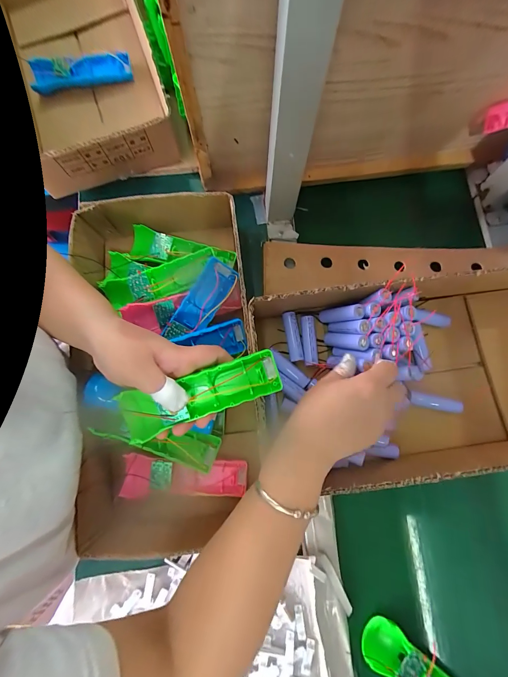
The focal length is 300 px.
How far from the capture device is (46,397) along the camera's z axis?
277mm

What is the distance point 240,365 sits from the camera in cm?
29.3

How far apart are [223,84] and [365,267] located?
0.293 meters

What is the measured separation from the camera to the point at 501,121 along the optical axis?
0.394m

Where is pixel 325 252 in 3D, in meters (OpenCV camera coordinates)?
(0.109, -0.130, 0.455)

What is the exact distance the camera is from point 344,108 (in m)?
0.367

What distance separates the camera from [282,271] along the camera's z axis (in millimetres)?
443

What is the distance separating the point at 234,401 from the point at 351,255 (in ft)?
0.980

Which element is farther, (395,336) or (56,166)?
(56,166)

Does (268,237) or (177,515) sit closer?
(177,515)

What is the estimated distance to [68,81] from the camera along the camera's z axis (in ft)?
1.525

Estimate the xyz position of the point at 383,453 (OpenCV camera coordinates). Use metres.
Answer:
(0.158, 0.141, 0.367)

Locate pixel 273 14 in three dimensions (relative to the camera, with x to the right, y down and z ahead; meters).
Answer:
(0.016, -0.255, 0.235)

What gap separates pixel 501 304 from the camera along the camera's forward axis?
0.423 m

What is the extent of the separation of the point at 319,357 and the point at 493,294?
26.7 centimetres

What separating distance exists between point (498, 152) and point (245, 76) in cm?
41.9

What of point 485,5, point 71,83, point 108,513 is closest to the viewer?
point 485,5

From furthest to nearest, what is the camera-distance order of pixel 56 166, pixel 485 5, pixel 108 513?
pixel 56 166, pixel 108 513, pixel 485 5

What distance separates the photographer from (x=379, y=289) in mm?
356

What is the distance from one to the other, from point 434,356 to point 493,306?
10.9 cm

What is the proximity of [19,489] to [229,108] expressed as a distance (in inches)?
16.74

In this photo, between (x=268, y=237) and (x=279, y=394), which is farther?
(x=268, y=237)

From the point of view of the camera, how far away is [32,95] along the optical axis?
0.465 metres
